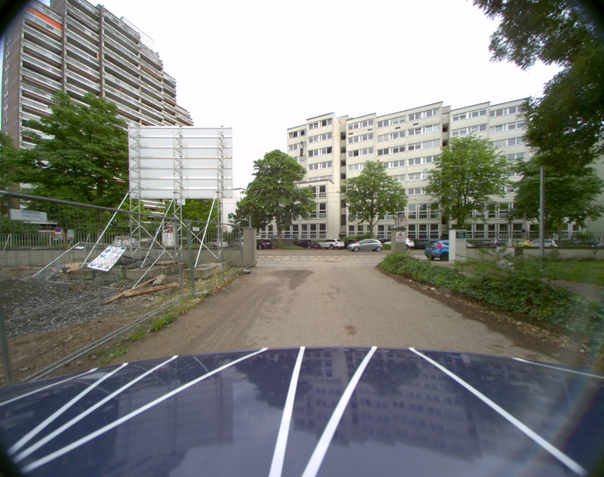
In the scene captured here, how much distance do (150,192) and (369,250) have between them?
803 inches

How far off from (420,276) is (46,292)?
10.2 m

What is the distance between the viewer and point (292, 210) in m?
32.9

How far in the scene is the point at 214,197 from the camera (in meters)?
10.2

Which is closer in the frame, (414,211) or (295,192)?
(295,192)

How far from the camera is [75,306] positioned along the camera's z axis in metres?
5.05

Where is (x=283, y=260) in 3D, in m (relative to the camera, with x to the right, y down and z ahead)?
(-1.47, 1.54, 16.19)

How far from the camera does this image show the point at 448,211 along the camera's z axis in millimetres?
35167

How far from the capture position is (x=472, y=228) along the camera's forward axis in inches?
1525

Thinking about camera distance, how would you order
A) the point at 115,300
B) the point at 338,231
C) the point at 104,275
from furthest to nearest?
the point at 338,231 → the point at 104,275 → the point at 115,300

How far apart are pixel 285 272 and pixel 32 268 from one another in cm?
1263

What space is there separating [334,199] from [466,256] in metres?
31.4

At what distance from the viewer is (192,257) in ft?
34.4

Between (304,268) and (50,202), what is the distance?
38.4 meters

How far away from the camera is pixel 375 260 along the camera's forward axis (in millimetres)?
16126

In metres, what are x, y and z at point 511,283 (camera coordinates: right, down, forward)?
(3.97, 0.80, 4.04)

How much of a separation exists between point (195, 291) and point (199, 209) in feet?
92.9

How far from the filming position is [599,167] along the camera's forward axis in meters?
37.9

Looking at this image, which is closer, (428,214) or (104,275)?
(104,275)

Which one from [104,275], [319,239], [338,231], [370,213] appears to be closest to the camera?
[104,275]

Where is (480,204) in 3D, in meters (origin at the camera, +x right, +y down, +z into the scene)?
(25.73, -5.33, 30.81)

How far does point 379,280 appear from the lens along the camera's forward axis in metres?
7.73

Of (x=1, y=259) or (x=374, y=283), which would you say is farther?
(x=1, y=259)
